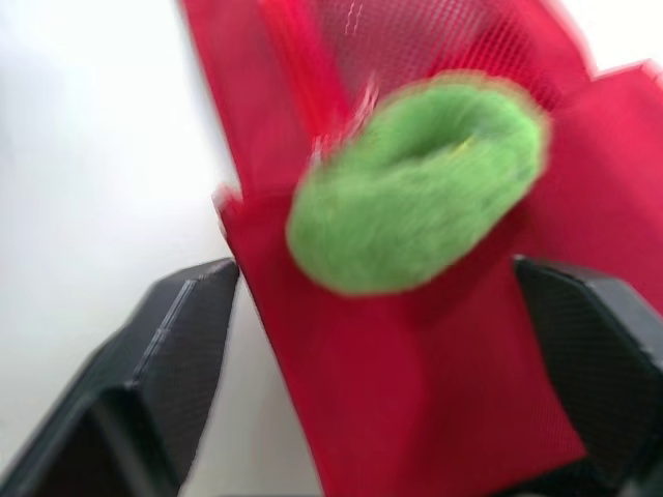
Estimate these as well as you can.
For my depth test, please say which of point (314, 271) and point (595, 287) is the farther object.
Point (314, 271)
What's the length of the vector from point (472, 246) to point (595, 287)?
33 millimeters
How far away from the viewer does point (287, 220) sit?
105 millimeters
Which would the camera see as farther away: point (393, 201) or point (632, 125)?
Point (632, 125)
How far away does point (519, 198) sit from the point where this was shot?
105 millimeters
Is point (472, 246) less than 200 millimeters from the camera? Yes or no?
Yes
